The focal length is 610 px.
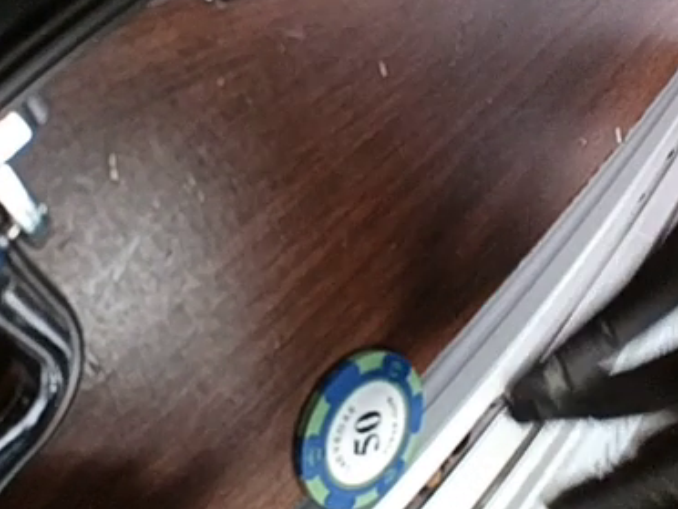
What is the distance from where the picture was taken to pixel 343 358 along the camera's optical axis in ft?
0.444

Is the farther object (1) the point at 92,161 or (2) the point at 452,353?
(2) the point at 452,353

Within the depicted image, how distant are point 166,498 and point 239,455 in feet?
0.058

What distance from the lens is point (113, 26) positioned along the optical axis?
0.058 metres

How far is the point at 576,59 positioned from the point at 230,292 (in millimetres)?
149

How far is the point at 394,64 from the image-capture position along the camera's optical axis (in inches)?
5.23

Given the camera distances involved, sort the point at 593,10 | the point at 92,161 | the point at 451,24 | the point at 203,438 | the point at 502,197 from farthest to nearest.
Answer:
the point at 593,10, the point at 502,197, the point at 451,24, the point at 203,438, the point at 92,161

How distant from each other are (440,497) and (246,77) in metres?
0.130

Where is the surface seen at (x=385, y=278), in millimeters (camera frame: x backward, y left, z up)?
(-141, -11, -5)

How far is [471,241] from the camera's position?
162 mm

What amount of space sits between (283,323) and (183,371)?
0.078ft

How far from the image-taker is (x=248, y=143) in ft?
0.361

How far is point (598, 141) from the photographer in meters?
0.211

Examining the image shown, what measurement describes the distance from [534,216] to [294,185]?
9.6cm

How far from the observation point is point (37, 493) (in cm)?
8.9

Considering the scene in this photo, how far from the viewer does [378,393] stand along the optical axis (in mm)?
140

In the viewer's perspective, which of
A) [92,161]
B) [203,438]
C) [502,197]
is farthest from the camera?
[502,197]

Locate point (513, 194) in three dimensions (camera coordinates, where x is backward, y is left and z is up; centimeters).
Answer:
(-17.4, -5.1, 1.8)

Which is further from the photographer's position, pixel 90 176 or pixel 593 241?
pixel 593 241

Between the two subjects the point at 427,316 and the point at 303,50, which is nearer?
the point at 303,50

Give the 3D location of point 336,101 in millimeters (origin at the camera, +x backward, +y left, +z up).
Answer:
(-123, 1, 31)

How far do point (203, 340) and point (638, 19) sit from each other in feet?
0.752

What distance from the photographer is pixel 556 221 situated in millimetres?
196
